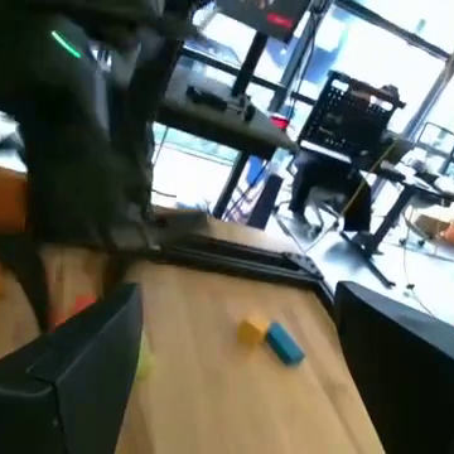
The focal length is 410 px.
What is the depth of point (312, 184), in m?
3.21
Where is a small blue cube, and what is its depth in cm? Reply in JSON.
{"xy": [281, 342], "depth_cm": 52.0}
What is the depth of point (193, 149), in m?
3.61
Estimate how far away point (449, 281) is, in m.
3.58
